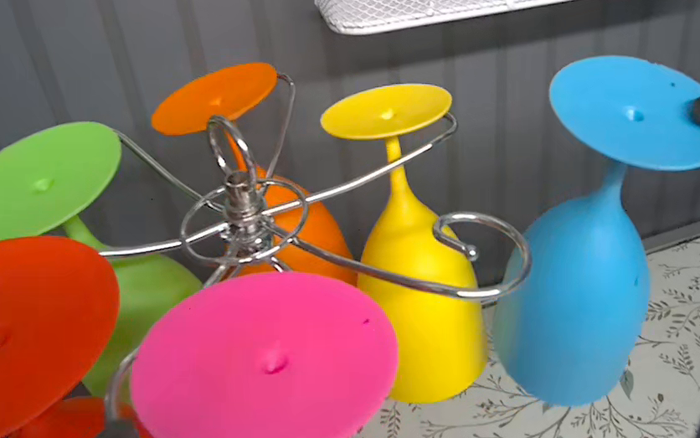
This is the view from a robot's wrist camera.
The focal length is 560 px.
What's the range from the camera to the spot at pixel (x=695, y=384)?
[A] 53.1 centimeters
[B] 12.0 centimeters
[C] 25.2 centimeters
A
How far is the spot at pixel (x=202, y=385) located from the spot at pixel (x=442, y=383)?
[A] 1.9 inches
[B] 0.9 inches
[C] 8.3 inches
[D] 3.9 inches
C
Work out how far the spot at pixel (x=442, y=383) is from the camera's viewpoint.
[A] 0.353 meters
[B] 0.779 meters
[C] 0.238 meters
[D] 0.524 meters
A
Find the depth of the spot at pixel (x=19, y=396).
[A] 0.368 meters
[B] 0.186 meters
B
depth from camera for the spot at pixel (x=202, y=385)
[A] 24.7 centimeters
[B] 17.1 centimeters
B
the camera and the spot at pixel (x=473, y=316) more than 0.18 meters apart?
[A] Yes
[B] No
A
